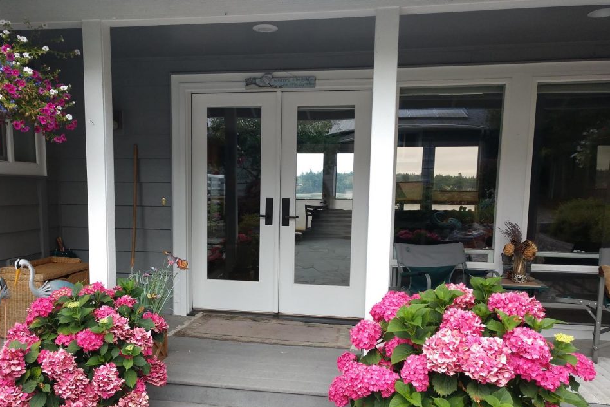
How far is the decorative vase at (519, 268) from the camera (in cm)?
351.2
